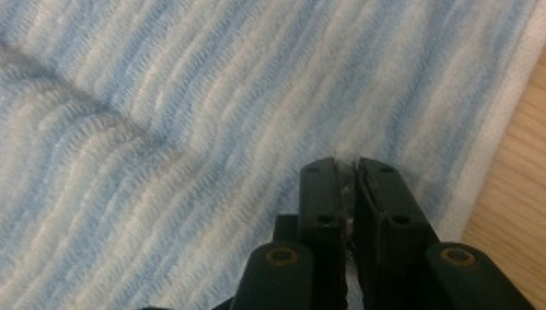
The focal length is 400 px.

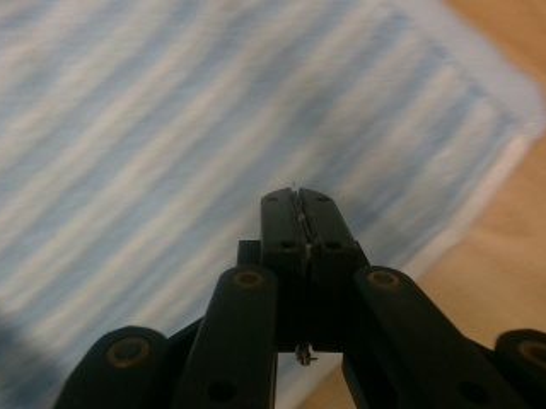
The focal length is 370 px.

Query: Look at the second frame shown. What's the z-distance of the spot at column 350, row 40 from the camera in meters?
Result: 0.134 metres.
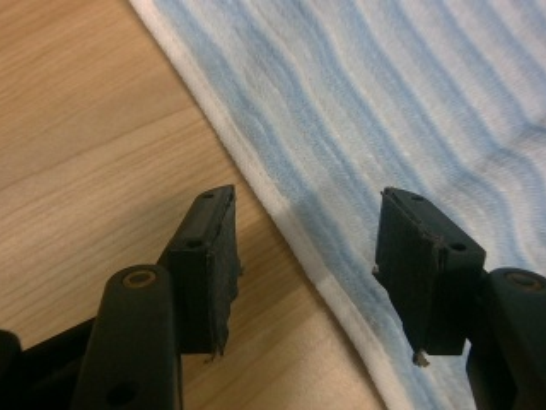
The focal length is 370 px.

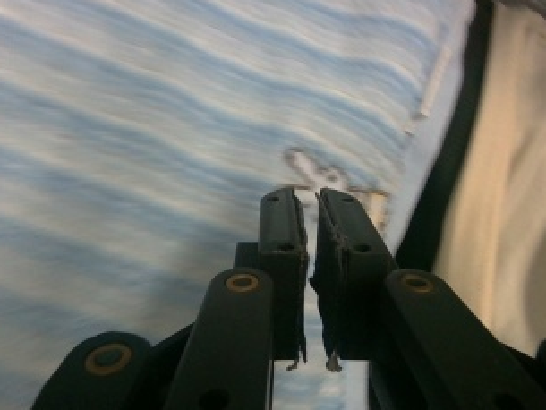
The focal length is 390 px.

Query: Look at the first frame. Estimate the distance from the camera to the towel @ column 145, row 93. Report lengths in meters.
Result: 0.119 metres.
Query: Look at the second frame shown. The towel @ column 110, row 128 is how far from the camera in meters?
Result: 0.127 metres.
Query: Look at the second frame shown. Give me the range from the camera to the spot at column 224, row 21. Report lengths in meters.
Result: 0.131 metres.
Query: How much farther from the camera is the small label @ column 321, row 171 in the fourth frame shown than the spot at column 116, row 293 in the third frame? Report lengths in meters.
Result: 0.078 metres.
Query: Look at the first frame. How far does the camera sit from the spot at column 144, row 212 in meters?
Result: 0.115 metres.
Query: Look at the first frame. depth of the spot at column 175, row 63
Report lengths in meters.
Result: 0.120 metres.
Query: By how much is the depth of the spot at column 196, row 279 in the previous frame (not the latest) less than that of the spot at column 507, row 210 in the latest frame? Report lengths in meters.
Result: 0.092 metres.
